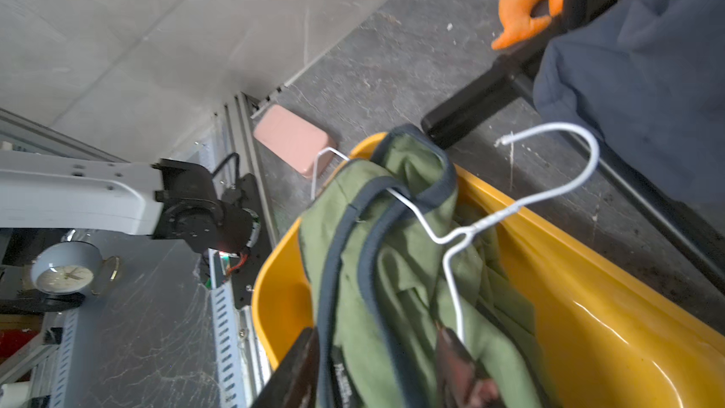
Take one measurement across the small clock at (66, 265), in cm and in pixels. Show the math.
Physical size ≈ 9.0 cm
Edge pixels: (60, 243), (73, 292)
Size in the image = √((73 − 60)² + (292 − 243)²) = 51 px
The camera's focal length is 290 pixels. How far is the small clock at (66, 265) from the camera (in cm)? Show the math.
Depth = focal length × physical size / size in the image = 290 × 9.0 / 51 = 51.2 cm
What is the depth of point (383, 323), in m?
0.183
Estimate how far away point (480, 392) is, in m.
0.066
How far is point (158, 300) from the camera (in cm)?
47.6
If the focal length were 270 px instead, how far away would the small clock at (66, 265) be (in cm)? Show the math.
Depth = focal length × physical size / size in the image = 270 × 9.0 / 51 = 47.6 cm
